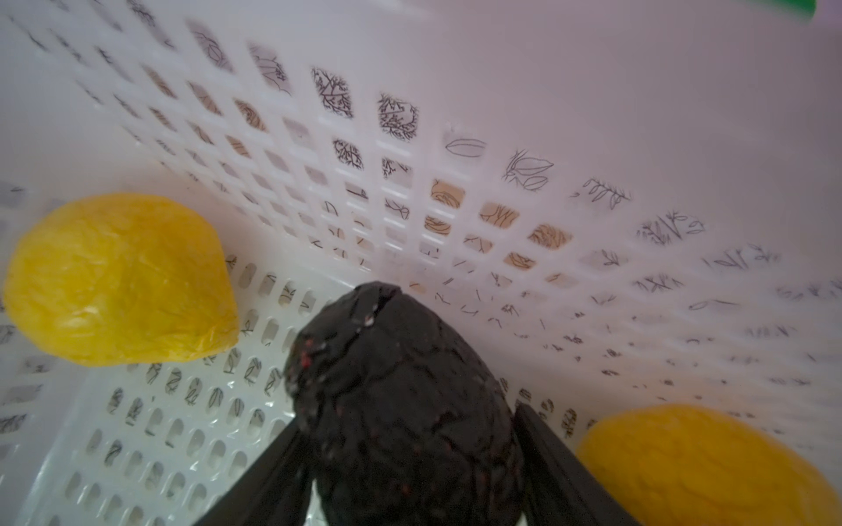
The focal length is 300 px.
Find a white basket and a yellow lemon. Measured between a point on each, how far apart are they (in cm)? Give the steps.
White basket: pixel (568, 165), depth ≈ 4.1 cm
Yellow lemon: pixel (118, 291), depth ≈ 8.0 cm
Difference across the image ≈ 10.4 cm
Depth difference = 8.0 − 4.1 = 3.9 cm
Distance = √(difference across the image² + depth difference²) = √(10.4² + 3.9²) = 11.1 cm
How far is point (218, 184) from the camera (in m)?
0.099
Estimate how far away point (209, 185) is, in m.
0.102
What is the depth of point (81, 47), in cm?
6.1
